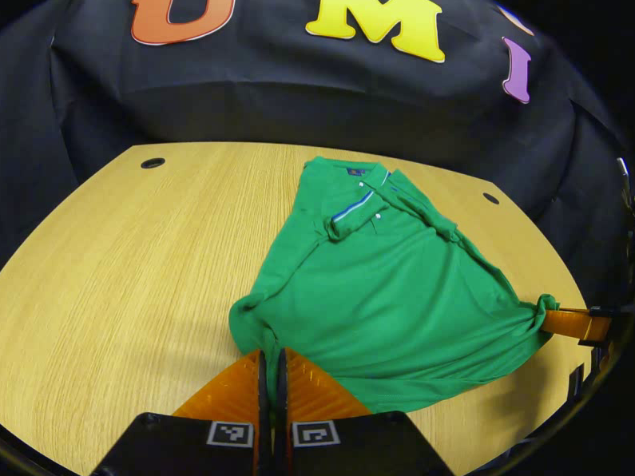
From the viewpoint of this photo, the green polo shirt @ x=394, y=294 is 25.4cm away.
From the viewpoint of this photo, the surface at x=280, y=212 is 34.7cm away.
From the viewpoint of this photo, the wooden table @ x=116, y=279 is 20.8cm away.
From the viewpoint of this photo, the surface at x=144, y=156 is 46.0cm away.
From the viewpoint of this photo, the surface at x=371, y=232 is 33.3cm away.
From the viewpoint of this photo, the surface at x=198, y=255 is 26.0cm away.
